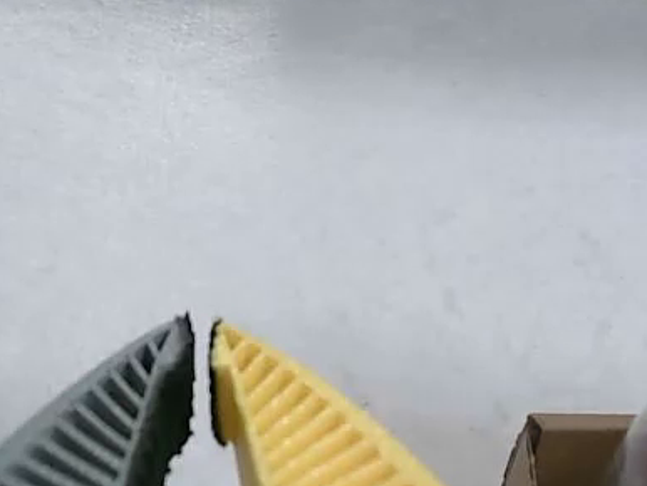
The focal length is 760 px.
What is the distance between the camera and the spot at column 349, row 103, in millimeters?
Approx. 360 mm.
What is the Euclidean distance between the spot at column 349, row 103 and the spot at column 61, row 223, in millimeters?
Approx. 144 mm.
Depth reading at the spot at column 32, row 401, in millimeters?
Approx. 256 mm.
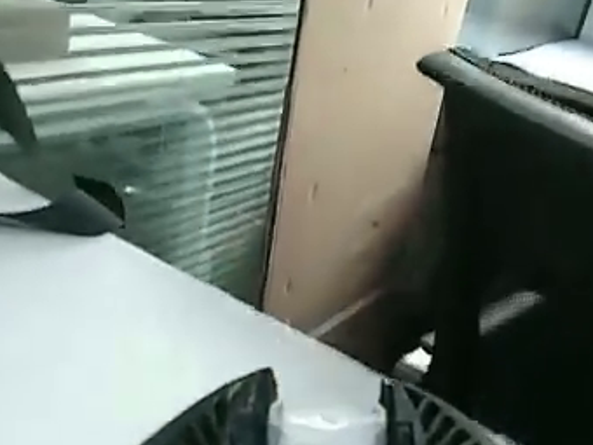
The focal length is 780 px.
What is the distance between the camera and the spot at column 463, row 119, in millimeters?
Approx. 440 mm.
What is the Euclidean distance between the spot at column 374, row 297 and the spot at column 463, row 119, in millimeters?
Approx. 715 mm.
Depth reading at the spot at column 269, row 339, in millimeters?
Approx. 468 mm.
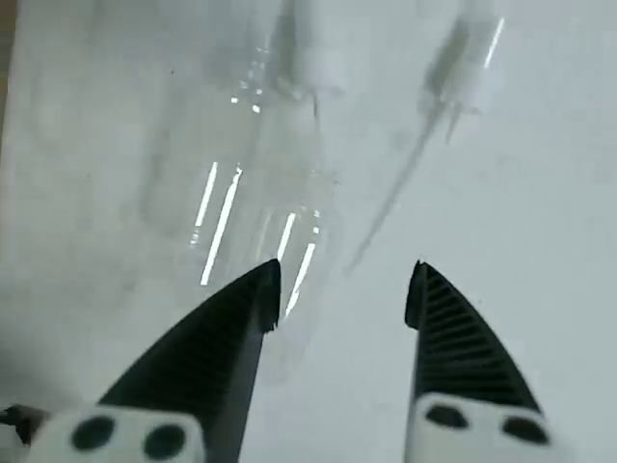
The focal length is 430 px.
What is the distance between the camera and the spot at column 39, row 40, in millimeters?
Approx. 196 mm.
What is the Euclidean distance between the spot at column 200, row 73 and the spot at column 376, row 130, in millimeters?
Approx. 88 mm.
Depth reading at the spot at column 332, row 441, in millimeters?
Approx. 272 mm.
